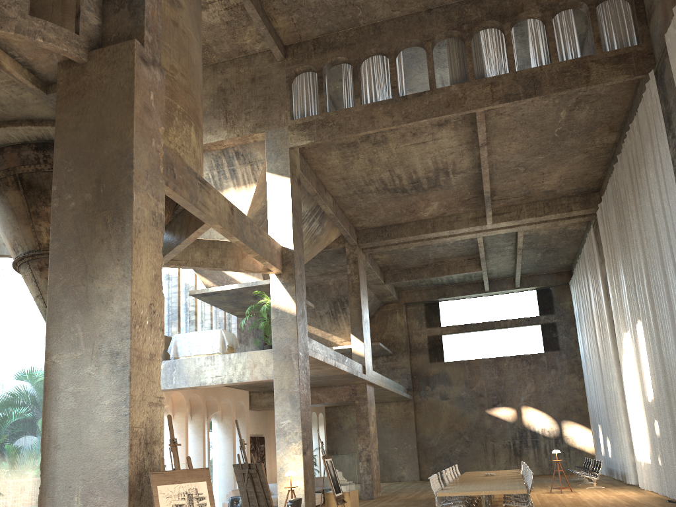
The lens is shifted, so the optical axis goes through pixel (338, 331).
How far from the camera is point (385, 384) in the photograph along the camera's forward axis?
72.5ft

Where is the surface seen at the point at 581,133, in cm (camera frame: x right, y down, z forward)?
(636, -517, 1513)

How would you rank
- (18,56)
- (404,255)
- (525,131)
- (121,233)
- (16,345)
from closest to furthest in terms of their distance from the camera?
(121,233) → (18,56) → (525,131) → (404,255) → (16,345)

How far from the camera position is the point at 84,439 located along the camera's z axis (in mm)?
5996

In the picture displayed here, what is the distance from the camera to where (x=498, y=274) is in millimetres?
27538

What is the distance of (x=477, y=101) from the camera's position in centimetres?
1274

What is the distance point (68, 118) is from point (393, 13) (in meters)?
9.46

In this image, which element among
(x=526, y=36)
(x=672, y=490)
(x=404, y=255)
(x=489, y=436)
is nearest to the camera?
(x=672, y=490)

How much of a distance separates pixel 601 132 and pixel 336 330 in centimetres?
1470

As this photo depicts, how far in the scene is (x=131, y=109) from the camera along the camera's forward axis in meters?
6.61

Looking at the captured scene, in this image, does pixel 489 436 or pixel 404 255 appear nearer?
pixel 404 255

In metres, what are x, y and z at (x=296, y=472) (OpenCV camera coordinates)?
(-0.88, 3.00, 12.39)

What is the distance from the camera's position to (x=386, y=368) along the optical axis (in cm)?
2906

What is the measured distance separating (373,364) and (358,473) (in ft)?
17.9

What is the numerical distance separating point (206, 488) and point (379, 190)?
43.9ft

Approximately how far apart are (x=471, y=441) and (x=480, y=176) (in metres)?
14.5

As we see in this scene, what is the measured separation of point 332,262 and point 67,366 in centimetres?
1687

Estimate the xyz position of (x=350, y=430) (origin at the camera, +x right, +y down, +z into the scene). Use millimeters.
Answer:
(644, 4906, 29003)

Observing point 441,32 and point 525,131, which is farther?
point 525,131

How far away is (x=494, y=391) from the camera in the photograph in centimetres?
2774

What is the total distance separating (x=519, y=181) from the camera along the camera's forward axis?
58.1ft

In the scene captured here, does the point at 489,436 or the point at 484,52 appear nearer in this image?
the point at 484,52

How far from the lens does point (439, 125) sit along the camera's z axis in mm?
14326
